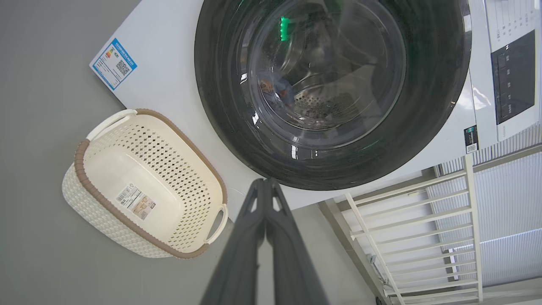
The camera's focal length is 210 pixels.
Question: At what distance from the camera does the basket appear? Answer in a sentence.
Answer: The camera's distance to the basket comes out to 0.519 meters.

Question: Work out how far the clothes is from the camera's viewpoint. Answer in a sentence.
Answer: The camera is separated from the clothes by 0.450 meters.

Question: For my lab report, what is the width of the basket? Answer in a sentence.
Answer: The basket is roughly 0.287 meters across.

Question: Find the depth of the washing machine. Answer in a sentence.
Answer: From the viewpoint of this photo, the washing machine is 0.448 meters away.

